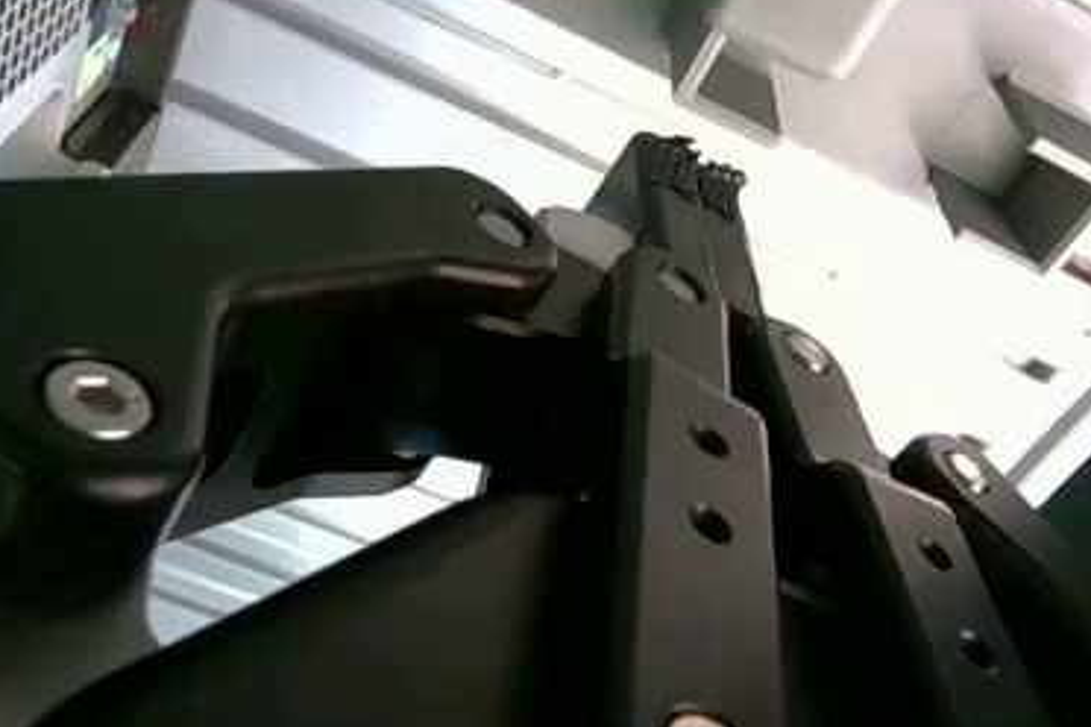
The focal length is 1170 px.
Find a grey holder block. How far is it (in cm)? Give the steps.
Position in the image: (1071, 180)
Edges: (981, 239), (1075, 116)
Span in the image = √((1075 - 981)² + (239 - 116)²) = 155 px
True span ≈ 4.4 cm
Distance = focal length · true span / span in the image = 1170 · 4.4 / 155 = 33.2 cm
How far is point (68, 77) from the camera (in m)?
0.303
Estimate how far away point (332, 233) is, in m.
0.103
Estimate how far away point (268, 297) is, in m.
0.093
